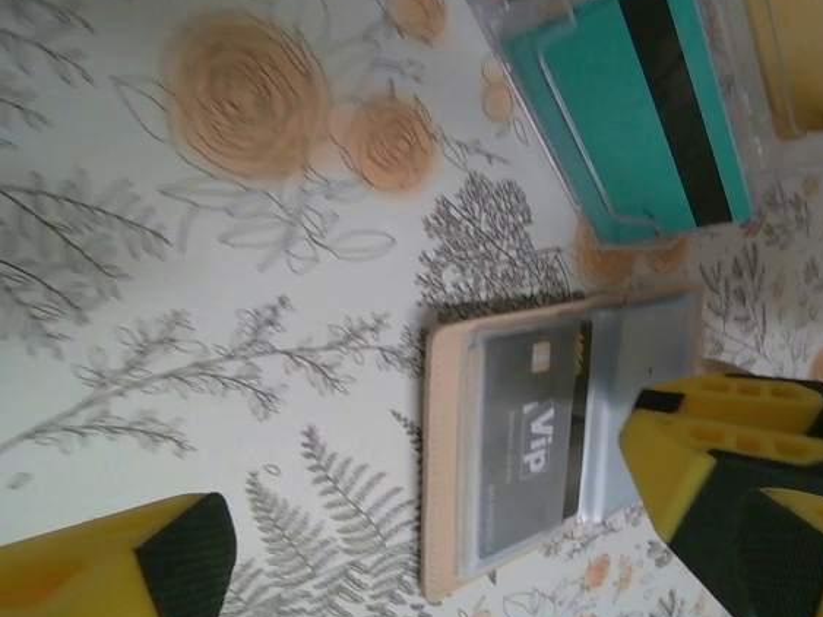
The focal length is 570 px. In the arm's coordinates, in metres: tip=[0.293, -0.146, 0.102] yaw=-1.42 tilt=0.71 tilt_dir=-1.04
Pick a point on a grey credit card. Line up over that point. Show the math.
Grey credit card: pixel (526, 442)
Going straight down, the gripper lands at: (288, 382)
Error right in the picture ≈ 0.084 m
Error up in the picture ≈ -0.040 m
Picture right, in the arm's axes = (cos(yaw), sin(yaw)) = (cos(-1.42), sin(-1.42)) = (0.150, -0.989)
Picture up, in the arm's axes = (-sin(yaw), cos(yaw)) = (0.989, 0.150)
Move = error right × picture right + error up × picture up = 0.084 × (0.150, -0.989) + (-0.040) × (0.989, 0.150) = (-0.027, -0.089) m
Target = tip + move = (0.293, -0.146) + (-0.027, -0.089) = (0.266, -0.235) m
Length of the move = √((-0.027)² + (-0.089)²) = 0.093 m
Lined up before moving (within 0.02 m)? 0.093 ≥ 0.02, so no
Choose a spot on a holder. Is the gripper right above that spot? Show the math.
Holder: pixel (446, 455)
Going straight down, the gripper lands at: (288, 382)
Error right in the picture ≈ 0.051 m
Error up in the picture ≈ -0.036 m
Picture right, in the arm's axes = (cos(yaw), sin(yaw)) = (cos(-1.42), sin(-1.42)) = (0.150, -0.989)
Picture up, in the arm's axes = (-sin(yaw), cos(yaw)) = (0.989, 0.150)
Move = error right × picture right + error up × picture up = 0.051 × (0.150, -0.989) + (-0.036) × (0.989, 0.150) = (-0.028, -0.056) m
Target = tip + move = (0.293, -0.146) + (-0.028, -0.056) = (0.265, -0.202) m
Length of the move = √((-0.028)² + (-0.056)²) = 0.063 m
Lined up (within 0.02 m)? 0.063 ≥ 0.02, so no
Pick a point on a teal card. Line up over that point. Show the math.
Teal card: pixel (614, 119)
Going straight down, the gripper lands at: (288, 382)
Error right in the picture ≈ 0.102 m
Error up in the picture ≈ 0.074 m
Picture right, in the arm's axes = (cos(yaw), sin(yaw)) = (cos(-1.42), sin(-1.42)) = (0.150, -0.989)
Picture up, in the arm's axes = (-sin(yaw), cos(yaw)) = (0.989, 0.150)
Move = error right × picture right + error up × picture up = 0.102 × (0.150, -0.989) + 0.074 × (0.989, 0.150) = (0.088, -0.090) m
Target = tip + move = (0.293, -0.146) + (0.088, -0.090) = (0.381, -0.236) m
Length of the move = √(0.088² + (-0.090)²) = 0.126 m
Lined up before moving (within 0.02 m)? 0.126 ≥ 0.02, so no
